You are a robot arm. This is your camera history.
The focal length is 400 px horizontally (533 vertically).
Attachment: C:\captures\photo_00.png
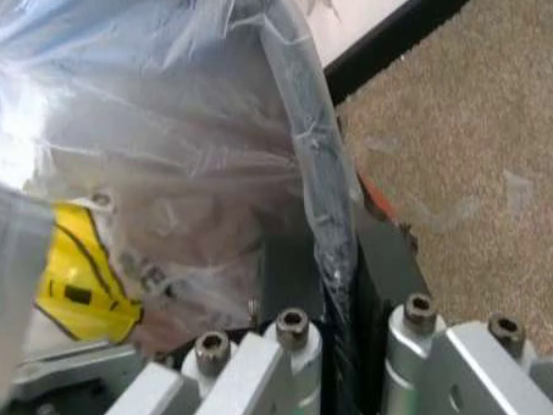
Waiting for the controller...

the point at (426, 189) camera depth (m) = 0.43
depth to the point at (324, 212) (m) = 0.10
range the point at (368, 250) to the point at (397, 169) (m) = 0.37
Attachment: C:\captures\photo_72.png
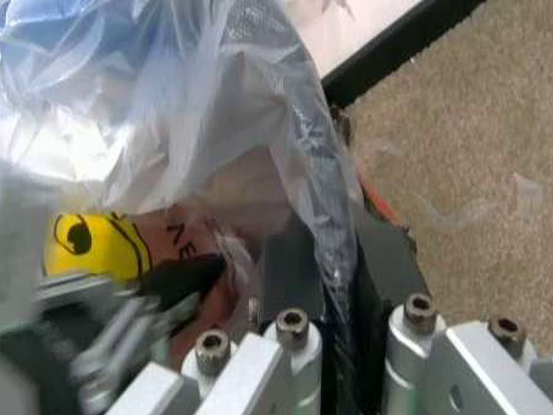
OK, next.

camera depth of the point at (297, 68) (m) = 0.11
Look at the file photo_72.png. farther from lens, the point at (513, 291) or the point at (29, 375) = point at (513, 291)
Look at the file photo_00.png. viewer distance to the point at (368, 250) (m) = 0.10
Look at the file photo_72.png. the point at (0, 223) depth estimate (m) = 0.12
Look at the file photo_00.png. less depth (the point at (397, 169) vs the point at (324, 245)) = point at (324, 245)
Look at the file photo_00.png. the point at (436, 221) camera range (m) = 0.41
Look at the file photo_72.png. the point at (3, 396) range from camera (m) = 0.13
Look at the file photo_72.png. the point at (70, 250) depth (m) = 0.23
